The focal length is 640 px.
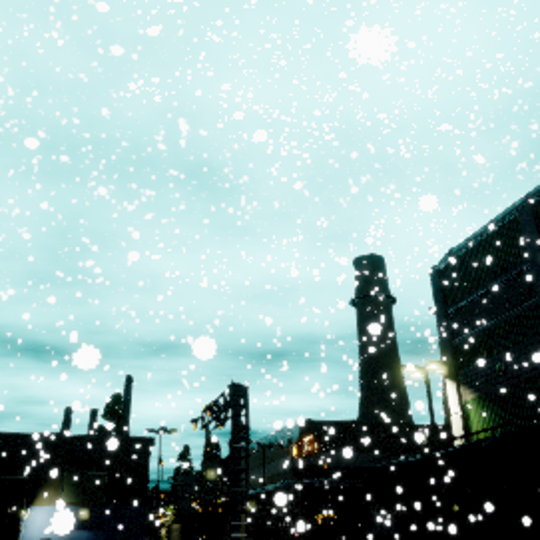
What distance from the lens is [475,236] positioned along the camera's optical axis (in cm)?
3352

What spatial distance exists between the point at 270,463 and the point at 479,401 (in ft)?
115

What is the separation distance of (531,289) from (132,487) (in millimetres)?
43887

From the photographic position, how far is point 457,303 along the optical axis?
3360 cm

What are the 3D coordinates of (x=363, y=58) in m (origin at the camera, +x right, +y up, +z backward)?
(0.27, 0.60, -1.73)

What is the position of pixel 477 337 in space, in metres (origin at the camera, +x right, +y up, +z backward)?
(10.04, -2.99, -31.80)

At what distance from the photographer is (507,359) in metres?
27.7

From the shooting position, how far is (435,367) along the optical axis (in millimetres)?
33859

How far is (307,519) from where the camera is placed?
50.5 meters

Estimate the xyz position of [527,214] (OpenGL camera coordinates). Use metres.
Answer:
(11.36, 2.66, -28.21)

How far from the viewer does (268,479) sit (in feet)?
207

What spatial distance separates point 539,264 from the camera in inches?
1077

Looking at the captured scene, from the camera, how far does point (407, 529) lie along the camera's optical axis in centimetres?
2695

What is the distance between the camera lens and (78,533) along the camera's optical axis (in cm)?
5811
